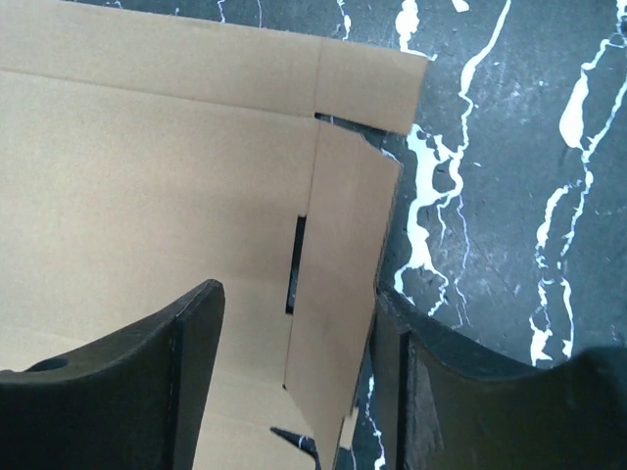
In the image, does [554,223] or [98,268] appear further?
[98,268]

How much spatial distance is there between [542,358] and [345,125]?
139 mm

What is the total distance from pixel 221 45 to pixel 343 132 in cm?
6.1

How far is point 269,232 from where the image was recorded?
0.191 meters

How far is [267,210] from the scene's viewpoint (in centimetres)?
18.8

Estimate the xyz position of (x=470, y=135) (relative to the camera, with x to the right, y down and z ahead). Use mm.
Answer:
(64, -40, 172)

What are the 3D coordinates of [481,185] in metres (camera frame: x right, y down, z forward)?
(0.070, -0.021, 0.177)

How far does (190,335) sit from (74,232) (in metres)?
0.126

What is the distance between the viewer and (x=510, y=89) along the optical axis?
0.166 m

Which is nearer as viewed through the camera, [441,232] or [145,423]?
[145,423]

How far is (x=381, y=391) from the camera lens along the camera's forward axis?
127mm

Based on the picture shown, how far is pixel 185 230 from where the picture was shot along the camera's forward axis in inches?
7.71

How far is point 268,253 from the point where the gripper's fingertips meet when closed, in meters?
0.048

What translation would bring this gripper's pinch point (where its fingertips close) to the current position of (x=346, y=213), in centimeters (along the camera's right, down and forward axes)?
(2.1, -2.8, 2.4)

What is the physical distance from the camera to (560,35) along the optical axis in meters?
0.158

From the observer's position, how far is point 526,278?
0.185 metres

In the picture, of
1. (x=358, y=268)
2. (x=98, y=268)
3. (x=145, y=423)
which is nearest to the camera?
(x=145, y=423)

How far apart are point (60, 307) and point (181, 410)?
0.150 metres

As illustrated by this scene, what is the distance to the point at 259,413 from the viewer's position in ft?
0.721

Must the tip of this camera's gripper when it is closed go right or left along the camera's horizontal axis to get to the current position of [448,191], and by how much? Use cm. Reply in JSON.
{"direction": "right", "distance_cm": 6.4}

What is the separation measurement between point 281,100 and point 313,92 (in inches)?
0.54

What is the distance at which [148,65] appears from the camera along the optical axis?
0.580 feet

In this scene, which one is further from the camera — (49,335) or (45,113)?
(49,335)

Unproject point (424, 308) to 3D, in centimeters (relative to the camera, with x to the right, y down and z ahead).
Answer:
(5.1, 3.4, 19.5)

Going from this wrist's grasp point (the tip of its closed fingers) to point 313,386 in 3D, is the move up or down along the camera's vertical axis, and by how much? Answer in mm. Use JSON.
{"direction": "down", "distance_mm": 53}

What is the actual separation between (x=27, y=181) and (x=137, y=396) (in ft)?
0.547

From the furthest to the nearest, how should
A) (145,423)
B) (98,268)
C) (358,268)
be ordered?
(98,268), (358,268), (145,423)
